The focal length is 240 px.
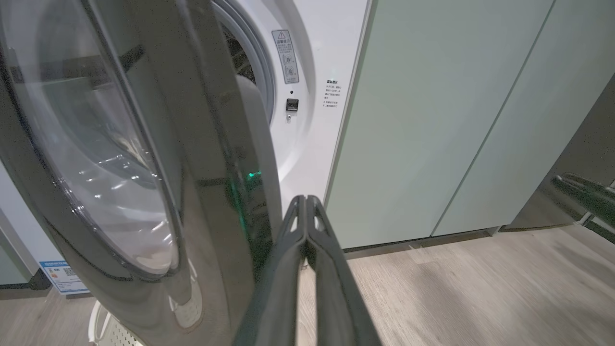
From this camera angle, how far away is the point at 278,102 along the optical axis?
406 millimetres

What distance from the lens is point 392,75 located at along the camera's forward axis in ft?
1.365

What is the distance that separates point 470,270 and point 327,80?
2.732ft

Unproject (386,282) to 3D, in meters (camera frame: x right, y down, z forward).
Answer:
(0.237, 0.344, 0.705)

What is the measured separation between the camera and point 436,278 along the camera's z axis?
753 mm

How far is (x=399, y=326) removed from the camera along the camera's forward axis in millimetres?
595

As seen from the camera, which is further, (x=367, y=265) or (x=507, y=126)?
(x=367, y=265)

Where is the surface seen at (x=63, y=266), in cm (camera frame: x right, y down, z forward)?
(-50.8, 20.4, 46.1)

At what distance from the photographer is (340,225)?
61.4 cm

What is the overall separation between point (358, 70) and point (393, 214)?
1.385 ft

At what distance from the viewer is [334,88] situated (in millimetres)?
400

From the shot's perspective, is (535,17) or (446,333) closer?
(535,17)

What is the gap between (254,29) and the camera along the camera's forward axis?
0.337 m

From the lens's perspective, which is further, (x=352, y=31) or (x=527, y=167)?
(x=527, y=167)

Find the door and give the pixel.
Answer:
(143, 168)

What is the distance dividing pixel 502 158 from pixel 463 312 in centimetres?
45.5

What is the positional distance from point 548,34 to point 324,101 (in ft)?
1.695

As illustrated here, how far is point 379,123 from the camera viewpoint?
18.40 inches
